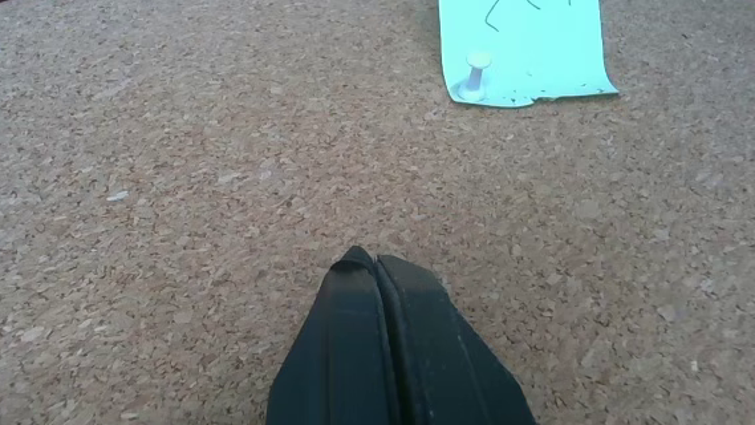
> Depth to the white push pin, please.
14.5 cm.
